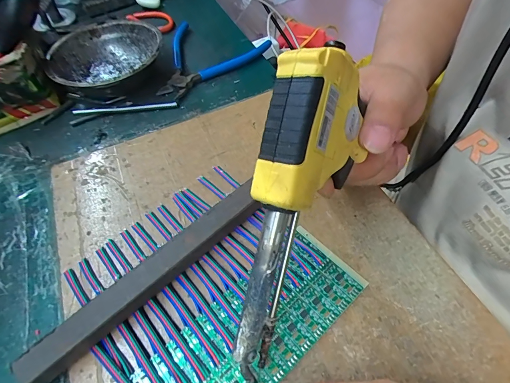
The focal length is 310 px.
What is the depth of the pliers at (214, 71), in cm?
39.8
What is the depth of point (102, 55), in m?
0.350
